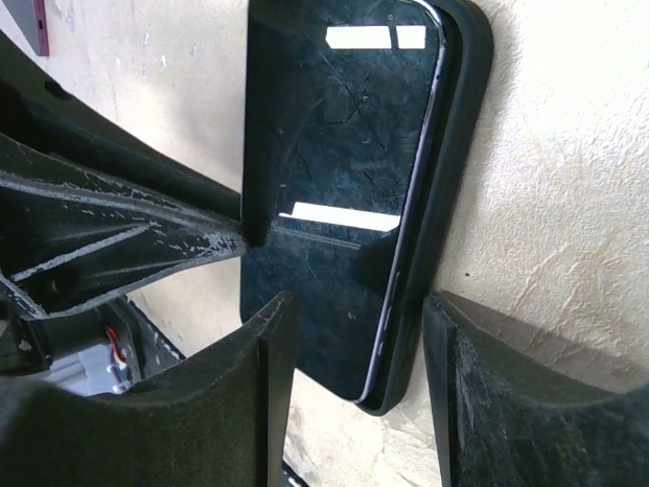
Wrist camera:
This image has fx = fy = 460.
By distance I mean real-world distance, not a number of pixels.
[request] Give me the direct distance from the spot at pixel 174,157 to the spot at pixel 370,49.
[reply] 190 mm
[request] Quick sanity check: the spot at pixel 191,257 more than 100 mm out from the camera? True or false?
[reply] true
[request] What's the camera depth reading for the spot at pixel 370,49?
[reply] 121 mm
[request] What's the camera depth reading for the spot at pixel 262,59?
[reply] 151 mm
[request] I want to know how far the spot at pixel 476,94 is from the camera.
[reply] 115 mm
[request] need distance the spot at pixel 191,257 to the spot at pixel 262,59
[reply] 79 mm
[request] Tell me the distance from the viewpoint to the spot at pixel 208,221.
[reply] 172 mm
